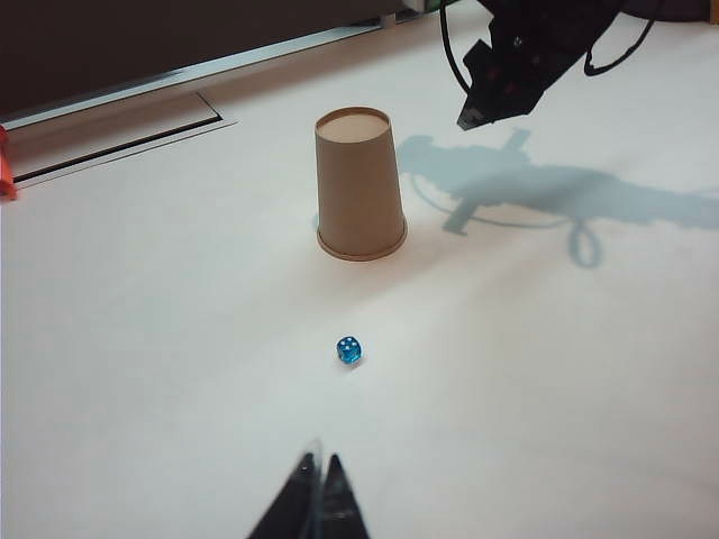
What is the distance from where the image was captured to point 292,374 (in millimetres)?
312

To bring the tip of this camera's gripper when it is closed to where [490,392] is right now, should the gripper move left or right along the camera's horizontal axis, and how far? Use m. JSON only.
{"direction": "right", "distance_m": 0.079}

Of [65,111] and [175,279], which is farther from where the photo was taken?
[65,111]

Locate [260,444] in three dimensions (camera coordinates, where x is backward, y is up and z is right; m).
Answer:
(-0.280, -0.095, -0.060)

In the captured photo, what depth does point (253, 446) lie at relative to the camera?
0.28 meters

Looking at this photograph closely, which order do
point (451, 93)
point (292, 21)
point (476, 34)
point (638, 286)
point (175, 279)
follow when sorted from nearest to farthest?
point (638, 286)
point (175, 279)
point (451, 93)
point (292, 21)
point (476, 34)

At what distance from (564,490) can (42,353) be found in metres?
0.33

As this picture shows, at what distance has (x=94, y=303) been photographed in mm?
370

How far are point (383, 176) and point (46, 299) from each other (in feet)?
0.86

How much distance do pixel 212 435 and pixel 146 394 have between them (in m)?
0.05

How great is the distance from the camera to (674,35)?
26.89 inches

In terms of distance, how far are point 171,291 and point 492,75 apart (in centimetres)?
27.3

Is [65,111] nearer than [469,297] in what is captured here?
No

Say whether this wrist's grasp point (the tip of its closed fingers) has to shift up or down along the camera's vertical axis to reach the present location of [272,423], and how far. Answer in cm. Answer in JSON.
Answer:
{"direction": "down", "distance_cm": 4.9}

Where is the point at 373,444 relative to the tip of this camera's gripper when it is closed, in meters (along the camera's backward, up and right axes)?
(-0.181, -0.056, 0.012)

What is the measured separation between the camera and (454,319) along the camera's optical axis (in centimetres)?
33.7

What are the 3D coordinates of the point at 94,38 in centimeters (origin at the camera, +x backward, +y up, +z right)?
(-57.3, 26.0, -30.7)

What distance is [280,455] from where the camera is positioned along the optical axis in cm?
27.4

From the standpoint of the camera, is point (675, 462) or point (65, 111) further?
point (65, 111)

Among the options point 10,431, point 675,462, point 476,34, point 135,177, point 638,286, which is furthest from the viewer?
point 476,34

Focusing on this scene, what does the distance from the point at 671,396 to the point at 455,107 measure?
1.258ft

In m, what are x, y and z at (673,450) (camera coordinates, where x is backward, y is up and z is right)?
(-0.262, -0.092, 0.156)

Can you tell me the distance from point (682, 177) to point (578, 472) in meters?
0.30

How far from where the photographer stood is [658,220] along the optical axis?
399 mm

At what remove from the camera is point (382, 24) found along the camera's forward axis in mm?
770

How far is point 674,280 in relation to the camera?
0.35m

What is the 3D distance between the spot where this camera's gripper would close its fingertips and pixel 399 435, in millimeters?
192
